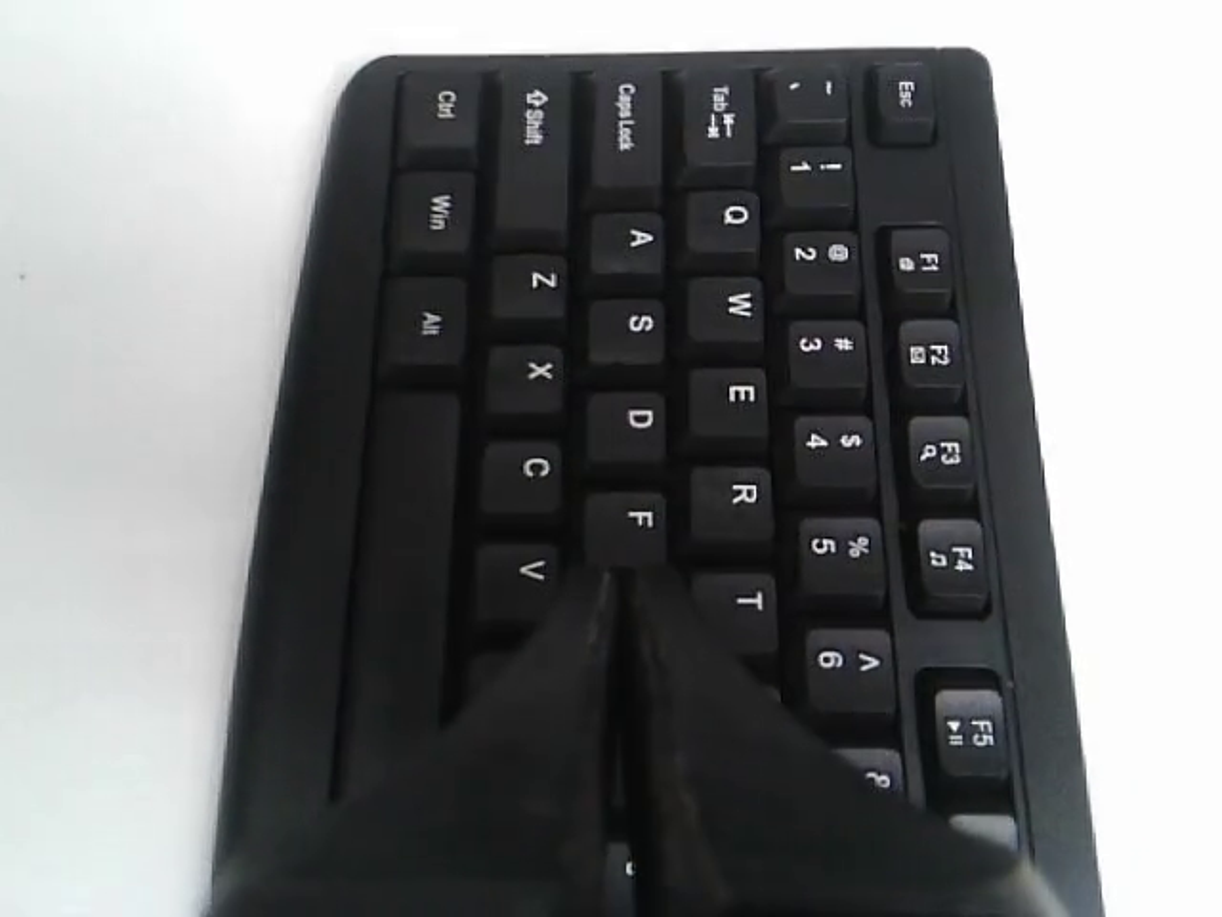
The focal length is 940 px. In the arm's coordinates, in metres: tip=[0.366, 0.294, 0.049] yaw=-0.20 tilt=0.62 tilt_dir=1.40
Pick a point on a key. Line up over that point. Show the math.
Key: pixel (537, 119)
Going straight down, the gripper lands at: (616, 679)
Gap right in the picture ≈ -0.018 m
Gap up in the picture ≈ 0.111 m
Picture right, in the arm's axes = (cos(yaw), sin(yaw)) = (cos(-0.20), sin(-0.20)) = (0.980, -0.199)
Picture up, in the arm's axes = (-sin(yaw), cos(yaw)) = (0.199, 0.980)
Move = gap right × picture right + gap up × picture up = -0.018 × (0.980, -0.199) + 0.111 × (0.199, 0.980) = (0.004, 0.112) m
Goal = tip + move = (0.366, 0.294) + (0.004, 0.112) = (0.370, 0.406) m
Distance to move = √(0.004² + 0.112²) = 0.112 m
Lined up already (within 0.02 m)? 0.112 ≥ 0.02, so no
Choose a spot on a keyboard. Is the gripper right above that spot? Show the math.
Keyboard: pixel (638, 310)
Going straight down, the gripper lands at: (616, 679)
Gap right in the picture ≈ 0.004 m
Gap up in the picture ≈ 0.068 m
Picture right, in the arm's axes = (cos(yaw), sin(yaw)) = (cos(-0.20), sin(-0.20)) = (0.980, -0.199)
Picture up, in the arm's axes = (-sin(yaw), cos(yaw)) = (0.199, 0.980)
Move = gap right × picture right + gap up × picture up = 0.004 × (0.980, -0.199) + 0.068 × (0.199, 0.980) = (0.017, 0.066) m
Goal = tip + move = (0.366, 0.294) + (0.017, 0.066) = (0.383, 0.360) m
Distance to move = √(0.017² + 0.066²) = 0.068 m
Lined up (within 0.02 m)? 0.068 ≥ 0.02, so no
